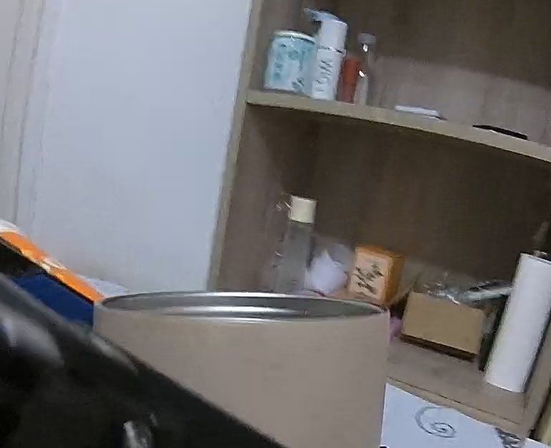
Please determine whether the spot at pixel [149, 281] is closer to the camera than the spot at pixel [269, 274]. (yes/no)
No

What distance is the spot at pixel [54, 44] from the camera at (meters)?
1.35 m or so.

How far does the spot at pixel [161, 275] lie from the point of view of this shot (meters)?
The spot at pixel [161, 275] sits about 1.25 m away.

Estimate depth: the spot at pixel [219, 110]. Report lengths in meters.
1.16 m or so.

i need the depth for the spot at pixel [206, 97]
Report lengths in meters.
About 1.17 m from the camera.

What's the range from the camera to the spot at pixel [153, 162] (meters)?
It's about 1.24 m away.

